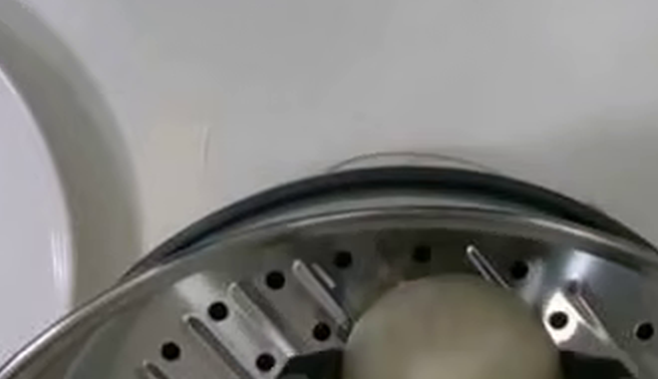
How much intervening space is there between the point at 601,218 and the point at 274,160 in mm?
236

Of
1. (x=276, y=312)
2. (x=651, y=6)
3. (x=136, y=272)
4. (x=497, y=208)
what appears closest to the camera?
(x=497, y=208)

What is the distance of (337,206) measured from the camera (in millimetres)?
170

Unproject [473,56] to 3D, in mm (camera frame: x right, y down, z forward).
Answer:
(81, -74, 364)

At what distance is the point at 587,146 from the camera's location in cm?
36.7

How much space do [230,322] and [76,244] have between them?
0.601 feet

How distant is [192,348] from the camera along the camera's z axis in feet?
0.790

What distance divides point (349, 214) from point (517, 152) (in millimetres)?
230

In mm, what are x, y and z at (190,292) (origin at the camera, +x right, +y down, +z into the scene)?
(-47, 36, 236)

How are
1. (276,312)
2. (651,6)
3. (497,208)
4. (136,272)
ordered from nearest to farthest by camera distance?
(497,208)
(136,272)
(276,312)
(651,6)

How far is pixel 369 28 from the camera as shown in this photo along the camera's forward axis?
0.366 metres

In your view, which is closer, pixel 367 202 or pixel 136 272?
pixel 367 202

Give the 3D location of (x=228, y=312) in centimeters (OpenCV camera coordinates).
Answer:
(-3.5, 4.3, 23.8)

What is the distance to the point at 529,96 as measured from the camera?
0.365m

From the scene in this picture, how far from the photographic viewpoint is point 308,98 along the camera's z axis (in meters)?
0.372

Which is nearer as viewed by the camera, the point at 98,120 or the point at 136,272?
the point at 136,272

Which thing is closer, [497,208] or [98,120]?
[497,208]

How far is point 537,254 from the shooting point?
22.6 centimetres

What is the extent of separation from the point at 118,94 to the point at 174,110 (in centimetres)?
3.0

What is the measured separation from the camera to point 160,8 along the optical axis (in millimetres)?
370

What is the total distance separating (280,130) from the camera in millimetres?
375

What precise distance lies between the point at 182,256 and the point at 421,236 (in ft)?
0.263
